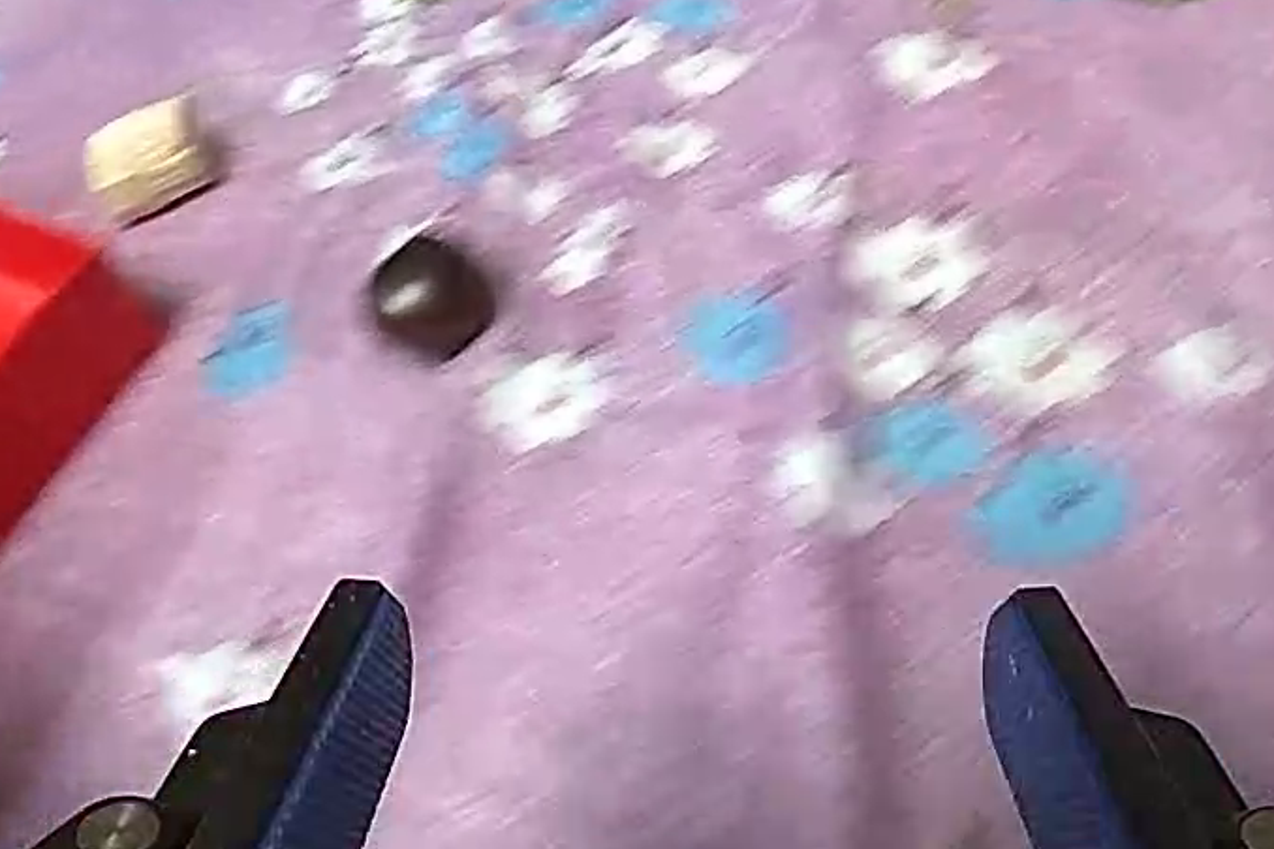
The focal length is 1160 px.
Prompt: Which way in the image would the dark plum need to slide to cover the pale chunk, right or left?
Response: Left

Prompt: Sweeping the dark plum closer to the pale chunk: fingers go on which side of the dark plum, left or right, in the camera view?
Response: Right

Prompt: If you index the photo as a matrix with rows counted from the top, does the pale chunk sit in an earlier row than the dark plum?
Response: Yes

